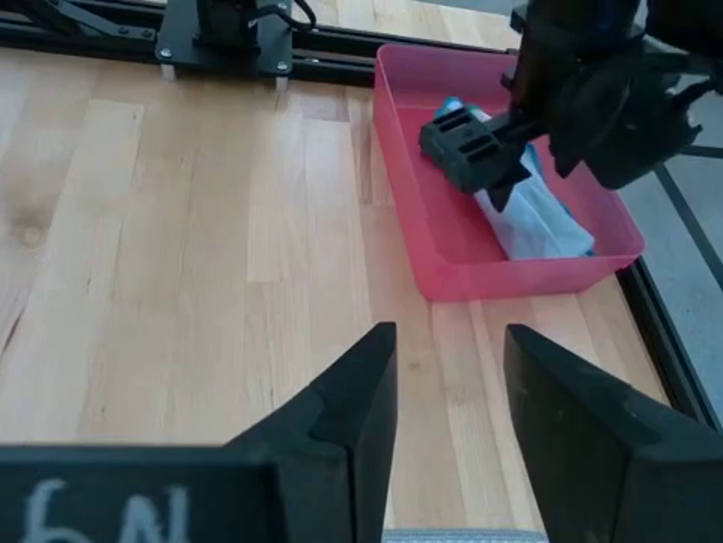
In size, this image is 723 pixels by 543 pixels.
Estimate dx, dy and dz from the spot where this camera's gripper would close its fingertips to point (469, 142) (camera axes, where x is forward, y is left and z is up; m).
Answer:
(0.186, -0.048, 0.098)

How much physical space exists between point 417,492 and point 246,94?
1.306 feet

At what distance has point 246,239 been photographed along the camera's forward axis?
0.40 m

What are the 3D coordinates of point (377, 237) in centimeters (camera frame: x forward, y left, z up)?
(42.4, -1.4, 2.9)

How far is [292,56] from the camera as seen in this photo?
0.50 m

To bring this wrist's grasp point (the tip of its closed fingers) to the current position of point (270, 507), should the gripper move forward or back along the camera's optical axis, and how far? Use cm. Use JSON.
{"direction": "back", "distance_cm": 6.7}

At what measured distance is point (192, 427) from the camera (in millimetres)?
316

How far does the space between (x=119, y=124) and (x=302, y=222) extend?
187 mm

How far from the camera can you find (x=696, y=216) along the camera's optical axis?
1.73 metres

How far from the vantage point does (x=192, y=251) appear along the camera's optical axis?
0.39 metres

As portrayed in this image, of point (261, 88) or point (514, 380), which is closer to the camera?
point (514, 380)

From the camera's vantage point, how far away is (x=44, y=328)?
33.5 centimetres

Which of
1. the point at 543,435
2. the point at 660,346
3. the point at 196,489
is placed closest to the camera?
the point at 196,489

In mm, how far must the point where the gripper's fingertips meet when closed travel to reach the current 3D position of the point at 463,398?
265

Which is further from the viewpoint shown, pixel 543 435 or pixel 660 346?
pixel 660 346

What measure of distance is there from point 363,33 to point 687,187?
1806 millimetres

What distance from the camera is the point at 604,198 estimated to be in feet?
1.41

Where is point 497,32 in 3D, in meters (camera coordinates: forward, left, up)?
(0.646, -0.185, 0.324)

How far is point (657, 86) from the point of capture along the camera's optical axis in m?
0.26

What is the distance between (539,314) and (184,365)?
28.2cm

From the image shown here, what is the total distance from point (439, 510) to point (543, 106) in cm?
26.6

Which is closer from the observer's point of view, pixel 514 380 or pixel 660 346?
pixel 514 380

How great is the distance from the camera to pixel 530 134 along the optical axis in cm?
30.3

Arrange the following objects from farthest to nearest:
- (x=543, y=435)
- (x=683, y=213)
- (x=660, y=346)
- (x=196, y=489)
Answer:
(x=683, y=213) → (x=660, y=346) → (x=543, y=435) → (x=196, y=489)

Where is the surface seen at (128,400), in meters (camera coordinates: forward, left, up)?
(0.319, 0.147, -0.082)

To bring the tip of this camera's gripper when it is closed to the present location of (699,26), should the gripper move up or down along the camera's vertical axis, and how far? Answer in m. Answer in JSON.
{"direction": "up", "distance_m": 0.133}

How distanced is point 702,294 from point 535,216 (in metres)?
1.47
